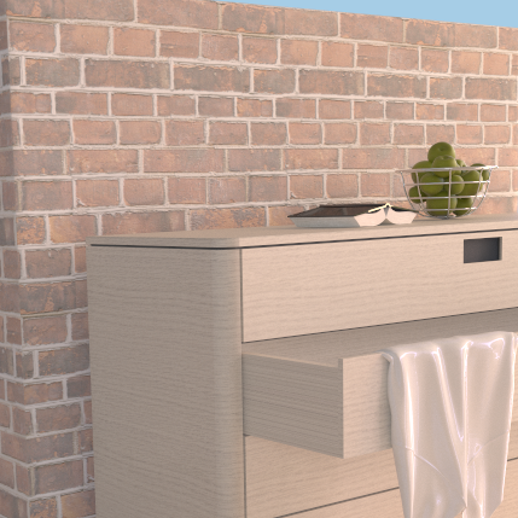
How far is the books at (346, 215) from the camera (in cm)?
198.2
